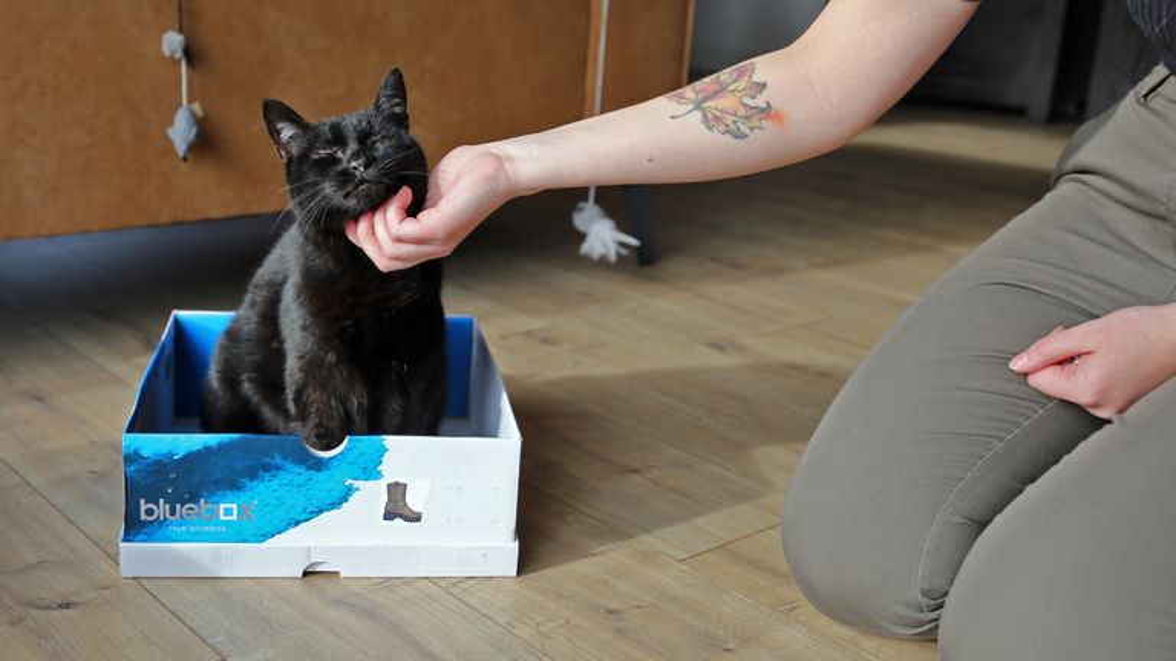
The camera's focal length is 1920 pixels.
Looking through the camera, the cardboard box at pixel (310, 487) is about 1.60 m away.
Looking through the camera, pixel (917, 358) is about 1.65 m away.
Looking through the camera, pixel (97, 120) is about 2.07 m away.
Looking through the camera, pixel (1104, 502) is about 1.42 m away.
